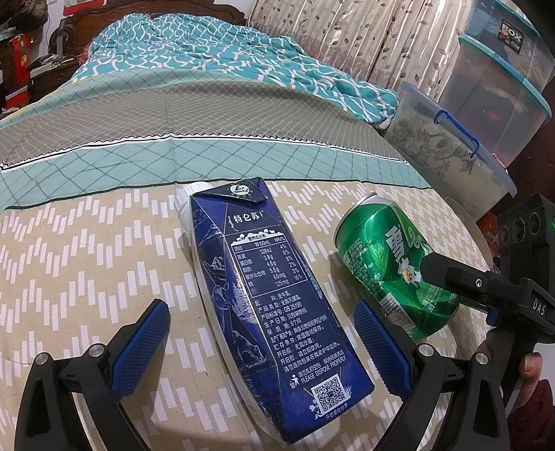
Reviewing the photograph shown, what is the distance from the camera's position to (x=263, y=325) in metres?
0.077

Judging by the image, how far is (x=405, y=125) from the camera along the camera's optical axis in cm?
59.3

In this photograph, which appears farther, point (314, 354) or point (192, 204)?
point (192, 204)

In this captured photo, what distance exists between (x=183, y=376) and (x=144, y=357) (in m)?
0.032

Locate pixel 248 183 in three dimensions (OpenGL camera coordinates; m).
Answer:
(-0.016, 0.023, -0.122)

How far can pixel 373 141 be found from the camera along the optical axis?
469 millimetres

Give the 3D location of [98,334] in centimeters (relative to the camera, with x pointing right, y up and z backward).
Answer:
(-9.6, -5.7, -8.5)

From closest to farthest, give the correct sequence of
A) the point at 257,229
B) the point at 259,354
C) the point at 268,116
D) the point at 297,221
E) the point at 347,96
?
1. the point at 259,354
2. the point at 257,229
3. the point at 297,221
4. the point at 268,116
5. the point at 347,96

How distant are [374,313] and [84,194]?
0.715ft

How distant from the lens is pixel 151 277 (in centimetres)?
12.0

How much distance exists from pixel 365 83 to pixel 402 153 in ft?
1.450

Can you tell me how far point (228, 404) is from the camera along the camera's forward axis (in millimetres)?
89

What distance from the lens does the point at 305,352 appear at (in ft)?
0.244

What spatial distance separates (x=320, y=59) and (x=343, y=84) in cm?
89.7

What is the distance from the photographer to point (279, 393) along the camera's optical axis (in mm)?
63

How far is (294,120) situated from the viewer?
0.378 meters

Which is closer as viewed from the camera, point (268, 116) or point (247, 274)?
point (247, 274)

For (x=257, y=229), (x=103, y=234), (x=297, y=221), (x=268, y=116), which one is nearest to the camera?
(x=257, y=229)

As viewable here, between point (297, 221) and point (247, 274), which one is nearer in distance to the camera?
point (247, 274)

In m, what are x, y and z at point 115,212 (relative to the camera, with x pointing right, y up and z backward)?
(-0.119, 0.011, -0.139)

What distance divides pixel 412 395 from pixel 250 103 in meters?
0.442

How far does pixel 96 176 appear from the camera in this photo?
6.06 inches

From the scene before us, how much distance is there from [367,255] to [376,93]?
0.930 m
